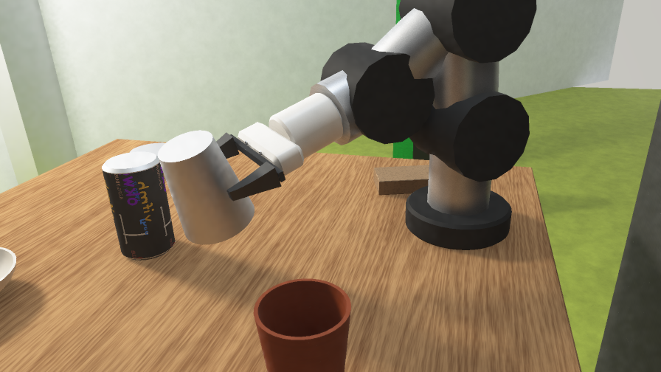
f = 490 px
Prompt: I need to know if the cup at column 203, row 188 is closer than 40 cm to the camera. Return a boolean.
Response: false

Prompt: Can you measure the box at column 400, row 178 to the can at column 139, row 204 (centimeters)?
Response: 38.2

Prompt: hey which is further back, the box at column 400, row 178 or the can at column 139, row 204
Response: box

